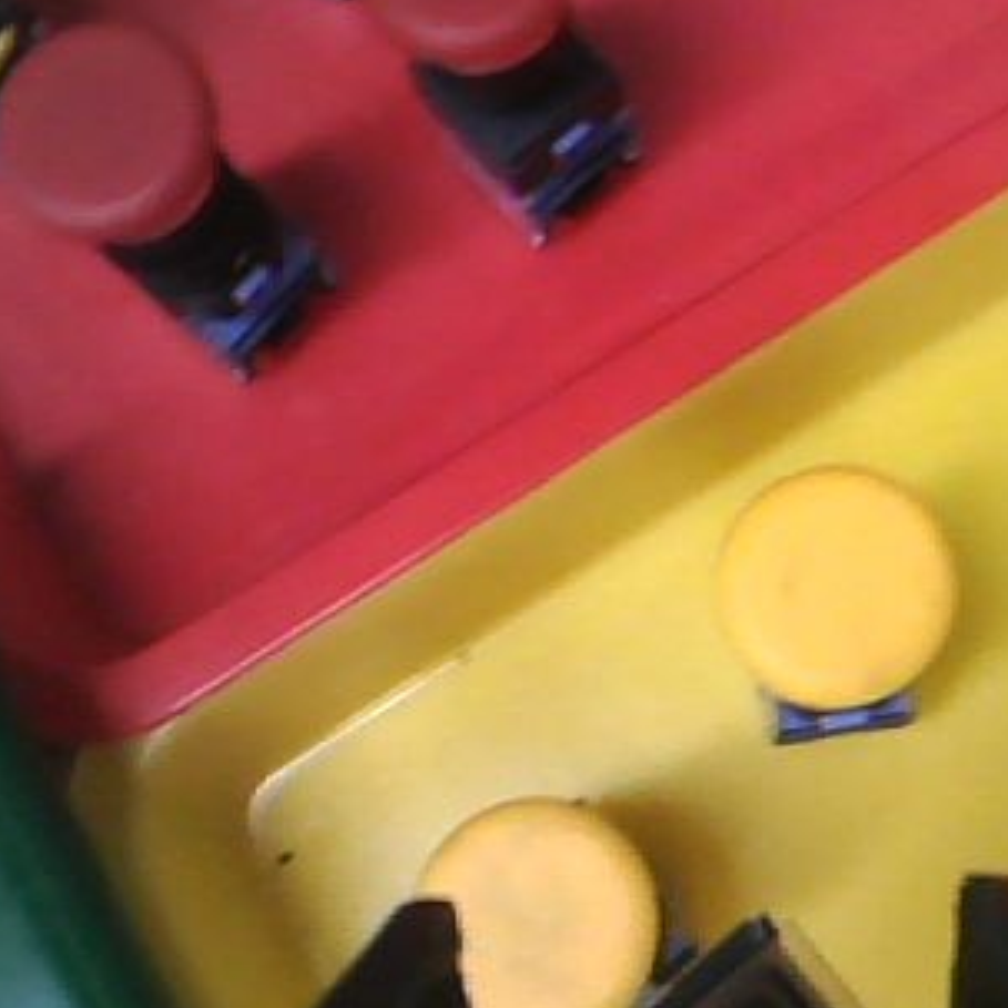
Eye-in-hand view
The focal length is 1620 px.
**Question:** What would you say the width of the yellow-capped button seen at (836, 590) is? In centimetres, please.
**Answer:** 3.8 cm

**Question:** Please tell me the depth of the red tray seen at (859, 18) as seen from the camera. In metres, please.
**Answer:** 0.357 m

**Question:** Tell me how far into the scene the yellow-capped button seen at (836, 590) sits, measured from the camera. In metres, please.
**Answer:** 0.252 m

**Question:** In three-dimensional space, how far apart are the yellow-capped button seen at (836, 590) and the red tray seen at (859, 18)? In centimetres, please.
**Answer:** 16.3 cm

